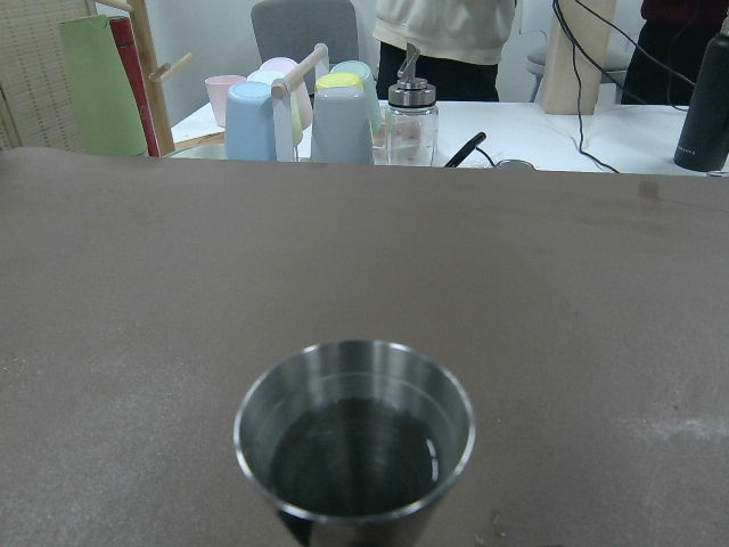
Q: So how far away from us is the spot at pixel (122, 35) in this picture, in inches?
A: It's 24.9in away.
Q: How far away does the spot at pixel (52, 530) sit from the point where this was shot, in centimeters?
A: About 20.8cm from the camera.
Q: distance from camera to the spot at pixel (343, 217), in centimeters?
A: Approximately 44.2cm.
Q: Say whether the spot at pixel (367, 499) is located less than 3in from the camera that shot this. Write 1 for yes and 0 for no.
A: 0
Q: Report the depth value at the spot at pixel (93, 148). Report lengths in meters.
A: Somewhere near 0.605m.
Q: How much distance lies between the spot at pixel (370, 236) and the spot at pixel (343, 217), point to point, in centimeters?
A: ~4.1cm
